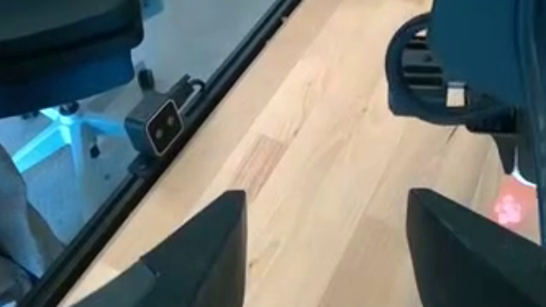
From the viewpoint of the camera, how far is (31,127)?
157.4 cm

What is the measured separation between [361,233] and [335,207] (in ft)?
0.113

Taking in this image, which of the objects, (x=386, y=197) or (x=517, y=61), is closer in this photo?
(x=517, y=61)

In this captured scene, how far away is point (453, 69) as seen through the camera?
19.3 centimetres

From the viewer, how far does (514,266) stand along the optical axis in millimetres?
71

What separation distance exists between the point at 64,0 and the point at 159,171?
0.673 meters

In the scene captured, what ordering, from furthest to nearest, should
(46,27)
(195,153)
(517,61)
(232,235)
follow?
(46,27)
(195,153)
(517,61)
(232,235)

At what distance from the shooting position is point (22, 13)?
1014 mm

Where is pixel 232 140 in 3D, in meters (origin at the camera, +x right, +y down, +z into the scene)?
(-0.041, -0.014, 0.534)

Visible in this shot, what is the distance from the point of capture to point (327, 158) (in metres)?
0.507

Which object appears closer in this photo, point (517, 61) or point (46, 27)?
point (517, 61)

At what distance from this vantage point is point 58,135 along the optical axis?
149.9 centimetres

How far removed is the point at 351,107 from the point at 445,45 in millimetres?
355

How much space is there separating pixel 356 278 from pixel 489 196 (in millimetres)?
142

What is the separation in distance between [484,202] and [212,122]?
0.276m

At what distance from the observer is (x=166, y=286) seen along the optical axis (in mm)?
66

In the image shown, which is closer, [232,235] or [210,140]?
[232,235]

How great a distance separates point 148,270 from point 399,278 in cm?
38.4

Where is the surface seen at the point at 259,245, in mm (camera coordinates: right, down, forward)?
(-11, 78, 458)

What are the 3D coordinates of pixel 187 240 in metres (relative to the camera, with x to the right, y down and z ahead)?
(-0.013, 0.013, 0.080)

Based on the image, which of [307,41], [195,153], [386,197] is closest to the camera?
[386,197]

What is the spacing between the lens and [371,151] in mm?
505

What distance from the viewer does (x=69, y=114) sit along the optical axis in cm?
143.1
